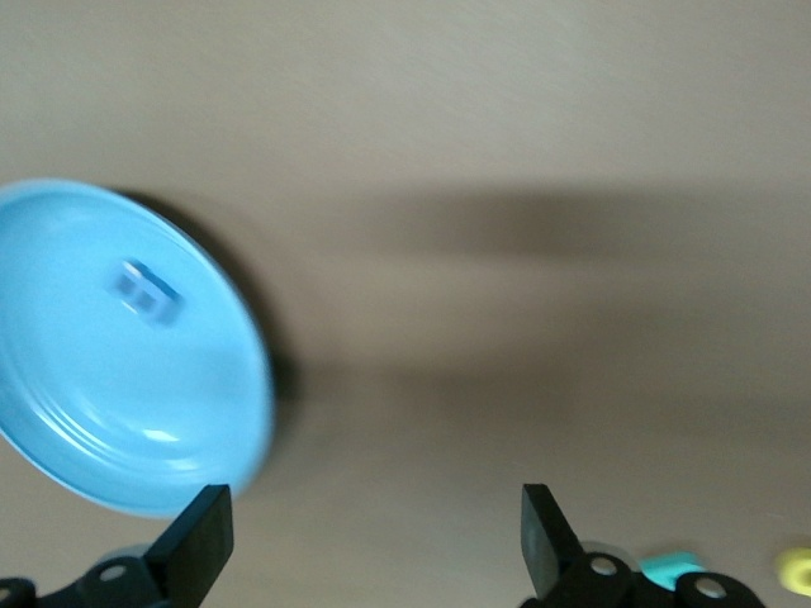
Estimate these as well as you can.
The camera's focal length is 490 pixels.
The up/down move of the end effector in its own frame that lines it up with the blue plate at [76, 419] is 2 centimetres down.
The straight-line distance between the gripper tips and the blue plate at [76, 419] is 25 centimetres.
